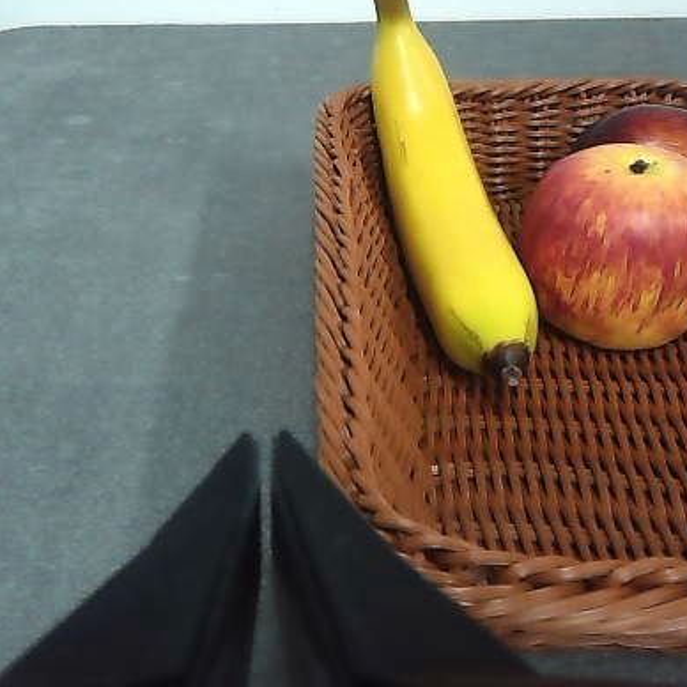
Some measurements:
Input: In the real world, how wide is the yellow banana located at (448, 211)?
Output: 0.038 m
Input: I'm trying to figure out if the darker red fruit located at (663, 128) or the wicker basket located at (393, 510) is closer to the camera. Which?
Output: The wicker basket
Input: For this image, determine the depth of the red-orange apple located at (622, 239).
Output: 0.275 m
